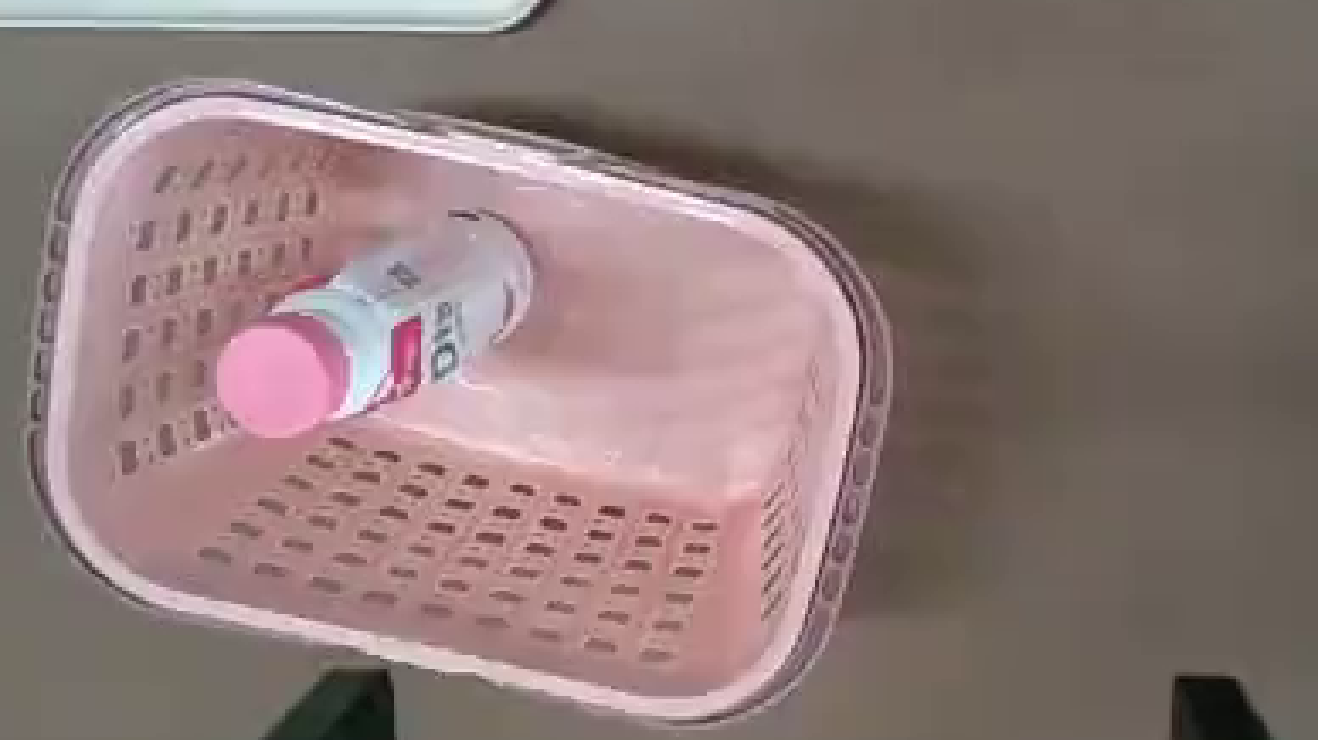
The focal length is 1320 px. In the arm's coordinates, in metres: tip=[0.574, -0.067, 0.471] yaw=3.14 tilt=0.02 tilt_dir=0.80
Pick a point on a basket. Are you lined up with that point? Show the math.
Basket: pixel (450, 538)
Where the gripper would land: (865, 289)
Gap right in the picture ≈ -0.181 m
Gap up in the picture ≈ -0.121 m
Picture right, in the arm's axes = (cos(yaw), sin(yaw)) = (cos(3.14), sin(3.14)) = (-1.000, 0.002)
Picture up, in the arm's axes = (-sin(yaw), cos(yaw)) = (-0.002, -1.000)
Move = gap right · picture right + gap up · picture up = -0.181 · (-1.000, 0.002) + (-0.121) · (-0.002, -1.000) = (0.181, 0.121) m
New position = tip + move = (0.574, -0.067) + (0.181, 0.121) = (0.755, 0.054) m
Length of the move = √(0.181² + 0.121²) = 0.218 m
Lined up (within 0.02 m)? 0.218 ≥ 0.02, so no
